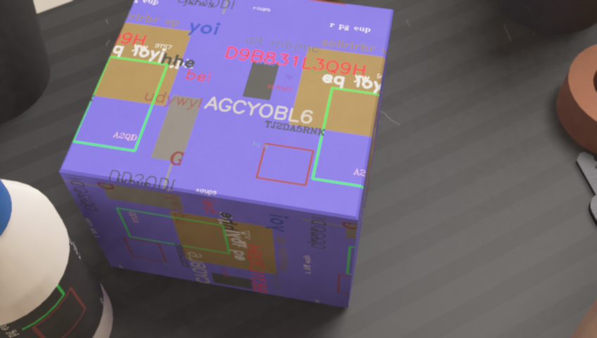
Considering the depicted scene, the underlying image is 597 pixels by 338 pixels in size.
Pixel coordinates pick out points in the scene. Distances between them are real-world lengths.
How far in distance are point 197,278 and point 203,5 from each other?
0.11m

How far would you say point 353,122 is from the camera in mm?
244

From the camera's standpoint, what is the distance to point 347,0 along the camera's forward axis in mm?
378

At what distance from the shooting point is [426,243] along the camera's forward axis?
301 mm

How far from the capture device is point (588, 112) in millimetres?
313

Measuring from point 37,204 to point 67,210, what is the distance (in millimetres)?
90

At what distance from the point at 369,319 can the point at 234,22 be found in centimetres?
12.6

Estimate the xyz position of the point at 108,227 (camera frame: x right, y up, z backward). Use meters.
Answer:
(-0.070, -0.021, -0.265)

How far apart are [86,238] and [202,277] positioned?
2.20 inches

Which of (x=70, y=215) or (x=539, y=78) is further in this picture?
(x=539, y=78)

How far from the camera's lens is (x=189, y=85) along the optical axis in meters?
0.25

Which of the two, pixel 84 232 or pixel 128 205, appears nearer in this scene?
pixel 128 205

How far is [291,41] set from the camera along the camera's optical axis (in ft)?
0.86

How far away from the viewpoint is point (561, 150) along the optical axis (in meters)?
0.33

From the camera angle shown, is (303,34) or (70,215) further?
(70,215)

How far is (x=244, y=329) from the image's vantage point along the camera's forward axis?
0.926 feet

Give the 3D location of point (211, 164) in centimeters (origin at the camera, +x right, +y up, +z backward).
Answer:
(-2.8, 0.1, -23.6)
